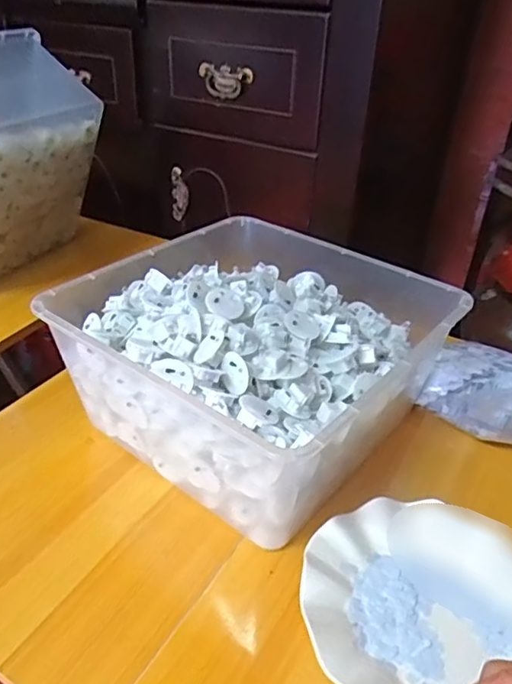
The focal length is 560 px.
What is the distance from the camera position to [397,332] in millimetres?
549

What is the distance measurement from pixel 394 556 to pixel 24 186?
2.110 ft

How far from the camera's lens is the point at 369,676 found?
36.0 centimetres

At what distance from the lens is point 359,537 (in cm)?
44.8

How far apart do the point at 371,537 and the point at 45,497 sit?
0.933 ft

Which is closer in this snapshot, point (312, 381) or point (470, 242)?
point (312, 381)

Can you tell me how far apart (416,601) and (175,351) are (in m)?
0.264

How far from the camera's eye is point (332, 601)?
0.402m

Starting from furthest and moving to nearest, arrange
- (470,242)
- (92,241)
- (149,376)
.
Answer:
(470,242)
(92,241)
(149,376)

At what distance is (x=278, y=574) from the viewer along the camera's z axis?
437mm

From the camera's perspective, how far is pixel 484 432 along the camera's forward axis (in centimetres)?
56.6

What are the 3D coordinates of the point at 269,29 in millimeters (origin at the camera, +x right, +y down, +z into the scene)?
(19, -431, 786)

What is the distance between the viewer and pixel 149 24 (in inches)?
34.49

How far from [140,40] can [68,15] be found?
5.85 inches

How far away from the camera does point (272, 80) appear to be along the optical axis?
789mm

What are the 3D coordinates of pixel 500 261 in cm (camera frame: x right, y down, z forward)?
(51.3, -16.8, 118.7)

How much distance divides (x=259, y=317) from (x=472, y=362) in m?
0.269

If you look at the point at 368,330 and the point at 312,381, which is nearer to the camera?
the point at 312,381

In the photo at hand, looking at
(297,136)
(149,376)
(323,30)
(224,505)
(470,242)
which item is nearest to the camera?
(149,376)

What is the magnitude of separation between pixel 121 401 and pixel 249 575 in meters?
0.175

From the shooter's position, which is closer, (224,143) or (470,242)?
(224,143)

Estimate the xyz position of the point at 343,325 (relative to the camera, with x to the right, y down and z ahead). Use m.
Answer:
(0.076, -0.014, 0.487)

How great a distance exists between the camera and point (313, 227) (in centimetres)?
88.0
